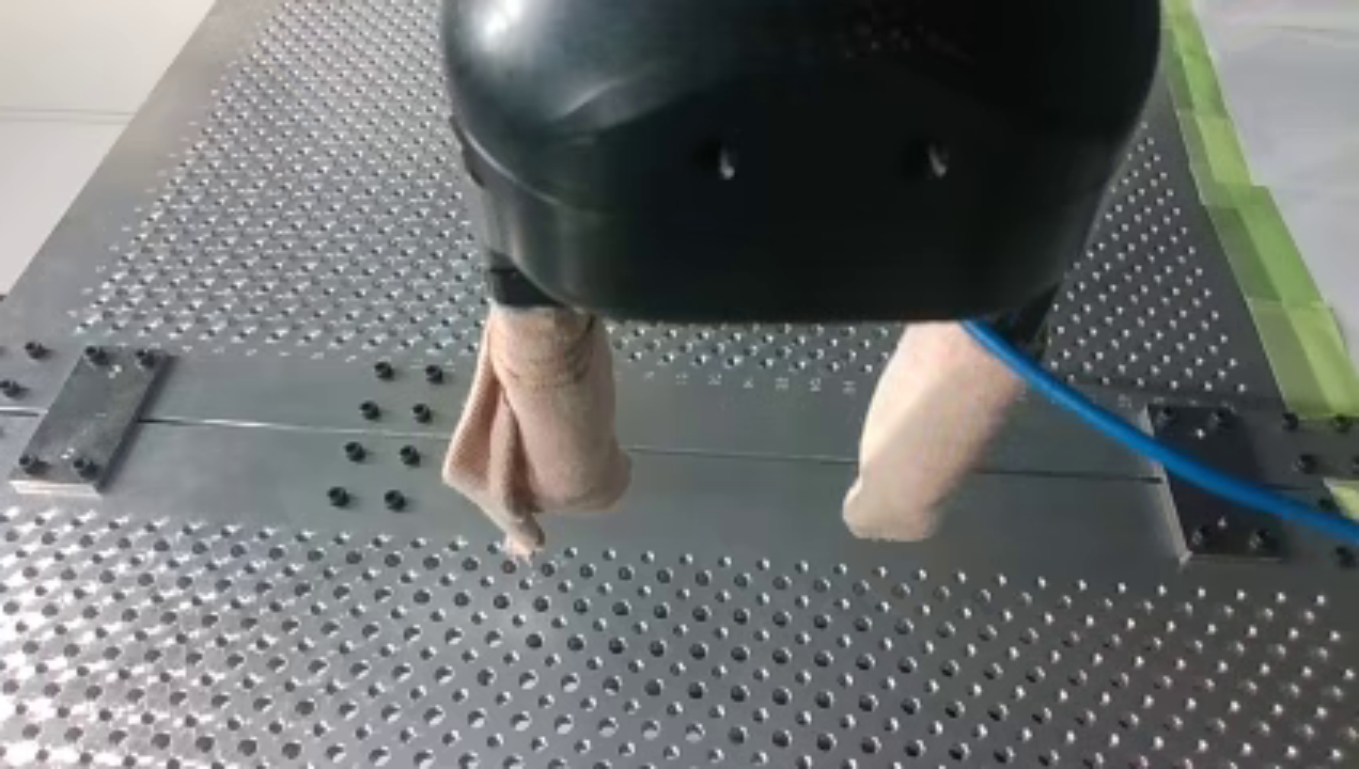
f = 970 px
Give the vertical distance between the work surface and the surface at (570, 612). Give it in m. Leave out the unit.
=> 0.000
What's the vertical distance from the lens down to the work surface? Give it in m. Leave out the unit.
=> 0.429
